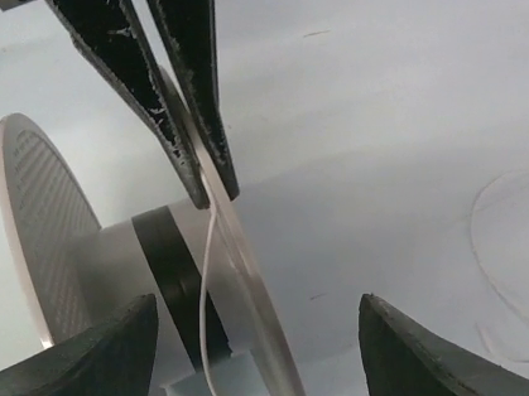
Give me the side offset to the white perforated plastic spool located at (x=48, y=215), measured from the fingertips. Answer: Looks like 8.1 cm to the left.
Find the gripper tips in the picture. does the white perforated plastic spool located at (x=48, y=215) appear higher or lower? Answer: The white perforated plastic spool located at (x=48, y=215) is higher in the picture.
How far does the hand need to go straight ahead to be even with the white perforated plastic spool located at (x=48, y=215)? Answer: 4.9 cm in the pointing direction.
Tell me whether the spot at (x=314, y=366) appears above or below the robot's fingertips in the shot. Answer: In the shot, the spot at (x=314, y=366) is below the robot's fingertips.
